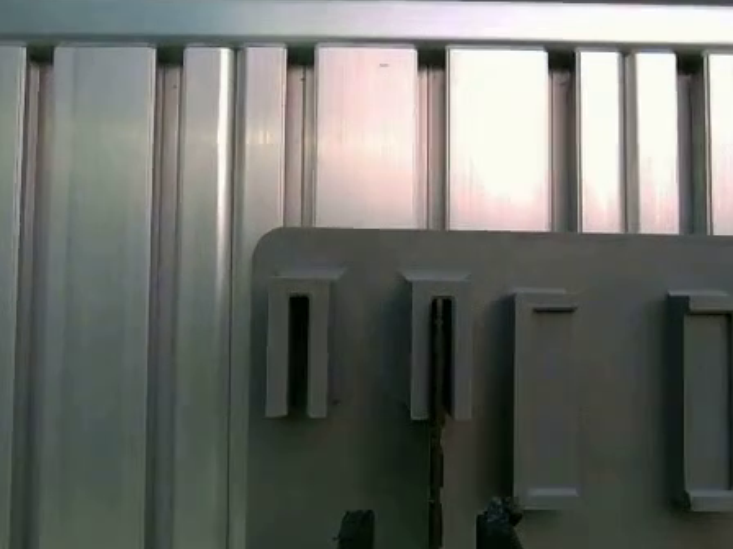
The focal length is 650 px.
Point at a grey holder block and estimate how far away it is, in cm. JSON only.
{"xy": [709, 345], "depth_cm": 17.8}
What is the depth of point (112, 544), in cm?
18.8
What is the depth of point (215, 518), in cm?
18.9
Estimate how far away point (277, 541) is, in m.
0.182
